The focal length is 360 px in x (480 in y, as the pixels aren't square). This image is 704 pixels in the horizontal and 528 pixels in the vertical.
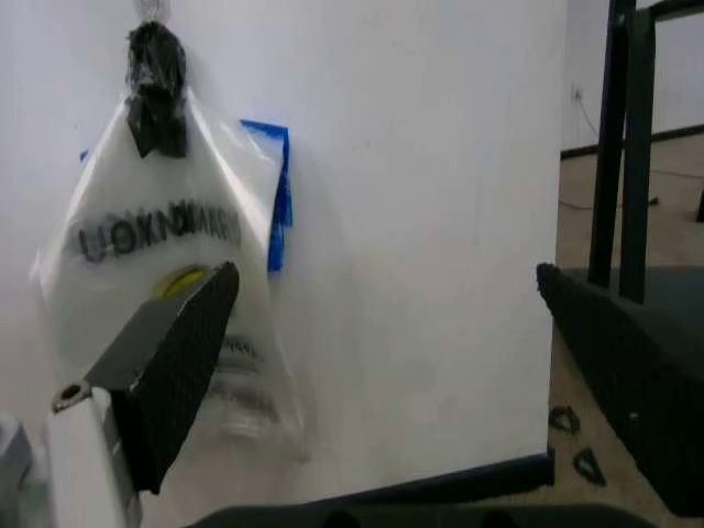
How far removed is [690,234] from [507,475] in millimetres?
1365

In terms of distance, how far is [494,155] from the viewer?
480mm

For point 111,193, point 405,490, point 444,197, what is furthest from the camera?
point 405,490

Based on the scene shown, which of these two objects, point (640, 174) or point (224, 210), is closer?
point (224, 210)

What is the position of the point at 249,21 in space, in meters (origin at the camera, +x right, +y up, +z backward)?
(-0.119, 0.222, -0.428)

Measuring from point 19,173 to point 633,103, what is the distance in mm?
1052

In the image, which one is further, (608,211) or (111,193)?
(608,211)

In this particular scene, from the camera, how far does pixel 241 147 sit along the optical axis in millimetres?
406

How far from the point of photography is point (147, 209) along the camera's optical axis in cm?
42.8

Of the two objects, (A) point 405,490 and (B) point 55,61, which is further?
(A) point 405,490

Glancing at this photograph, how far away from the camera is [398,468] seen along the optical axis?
58.9 centimetres

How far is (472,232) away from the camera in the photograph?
504mm

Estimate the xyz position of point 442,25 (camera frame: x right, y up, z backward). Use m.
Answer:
(0.117, 0.224, -0.439)

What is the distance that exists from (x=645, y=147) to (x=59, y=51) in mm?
977

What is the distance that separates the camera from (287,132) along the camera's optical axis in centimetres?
43.7

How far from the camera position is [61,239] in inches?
14.96

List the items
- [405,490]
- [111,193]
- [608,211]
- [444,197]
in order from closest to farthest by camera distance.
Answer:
[111,193]
[444,197]
[405,490]
[608,211]

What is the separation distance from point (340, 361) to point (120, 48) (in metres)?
0.42

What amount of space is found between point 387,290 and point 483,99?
23.0 centimetres

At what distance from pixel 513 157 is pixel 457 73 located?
0.12m

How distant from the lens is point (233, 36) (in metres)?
0.43

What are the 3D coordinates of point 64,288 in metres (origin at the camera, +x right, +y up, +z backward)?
(-0.310, -0.018, -0.386)

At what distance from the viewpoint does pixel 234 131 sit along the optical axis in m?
0.41
